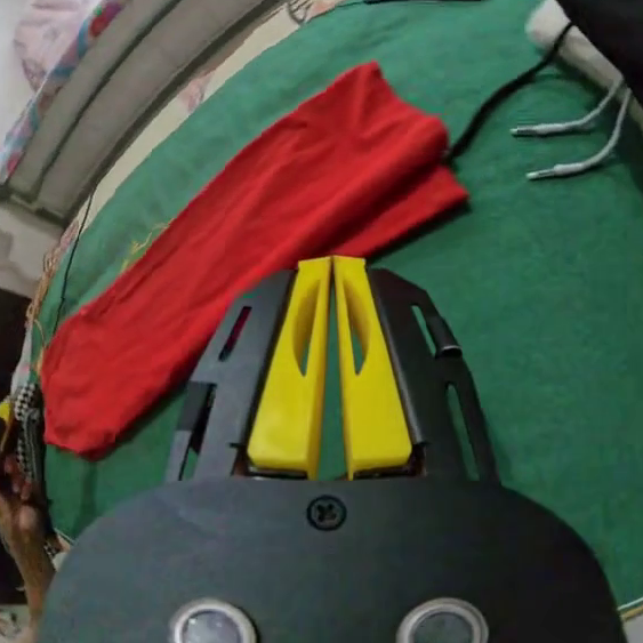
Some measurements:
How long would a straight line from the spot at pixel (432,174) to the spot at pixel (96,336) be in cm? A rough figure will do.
65 cm

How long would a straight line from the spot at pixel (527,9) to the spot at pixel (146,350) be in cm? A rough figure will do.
69 cm

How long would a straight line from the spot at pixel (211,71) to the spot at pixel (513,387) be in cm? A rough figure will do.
88 cm

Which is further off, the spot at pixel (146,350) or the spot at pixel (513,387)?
the spot at pixel (146,350)

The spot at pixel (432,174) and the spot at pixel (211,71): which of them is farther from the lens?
the spot at pixel (211,71)

